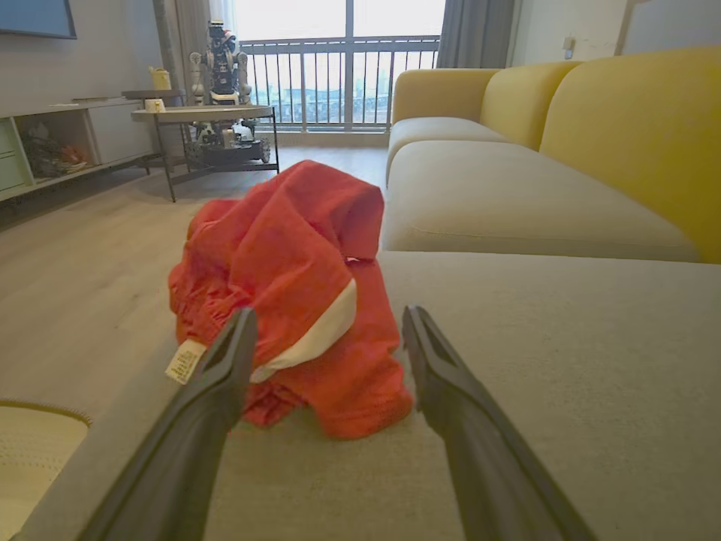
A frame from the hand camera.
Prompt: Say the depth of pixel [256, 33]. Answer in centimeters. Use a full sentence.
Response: From the viewpoint of this photo, pixel [256, 33] is 303.7 centimeters away.

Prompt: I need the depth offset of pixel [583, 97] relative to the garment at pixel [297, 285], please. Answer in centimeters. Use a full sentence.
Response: Pixel [583, 97] sits deeper in the scene than the garment at pixel [297, 285], by 95.1 centimeters.

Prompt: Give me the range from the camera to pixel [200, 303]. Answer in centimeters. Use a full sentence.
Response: Pixel [200, 303] lies at roughly 27.7 centimeters from the camera.

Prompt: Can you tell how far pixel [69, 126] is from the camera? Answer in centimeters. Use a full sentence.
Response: Seen from the camera, pixel [69, 126] lies at a depth of 182.0 centimeters.

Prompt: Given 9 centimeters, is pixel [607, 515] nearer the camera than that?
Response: no

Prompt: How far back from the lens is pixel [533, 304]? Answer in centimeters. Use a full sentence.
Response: The distance from the camera to pixel [533, 304] is 38.7 centimeters.

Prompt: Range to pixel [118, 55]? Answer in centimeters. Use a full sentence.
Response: Seen from the camera, pixel [118, 55] lies at a depth of 228.1 centimeters.

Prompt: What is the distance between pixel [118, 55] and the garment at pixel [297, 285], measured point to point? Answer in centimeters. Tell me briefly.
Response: Straight-line distance, pixel [118, 55] to the garment at pixel [297, 285]: 299.1 centimeters.

